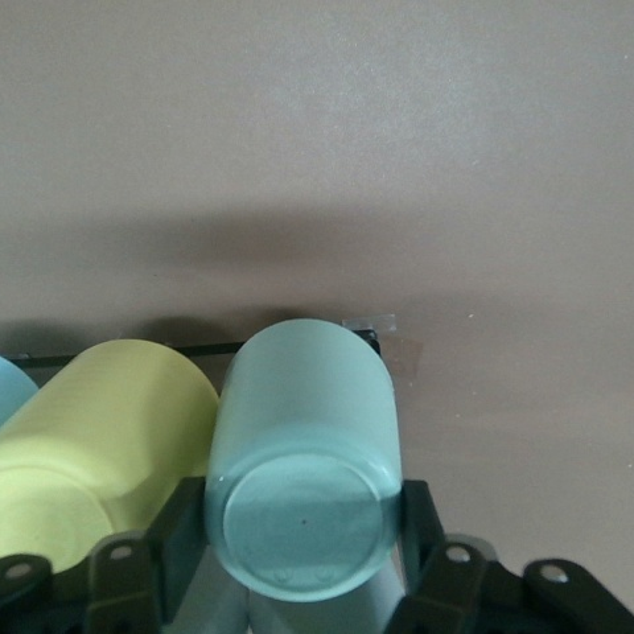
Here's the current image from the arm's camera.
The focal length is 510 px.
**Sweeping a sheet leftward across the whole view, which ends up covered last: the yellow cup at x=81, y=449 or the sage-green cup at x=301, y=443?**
the yellow cup

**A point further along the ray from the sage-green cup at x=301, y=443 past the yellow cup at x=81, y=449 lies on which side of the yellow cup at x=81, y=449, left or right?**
left

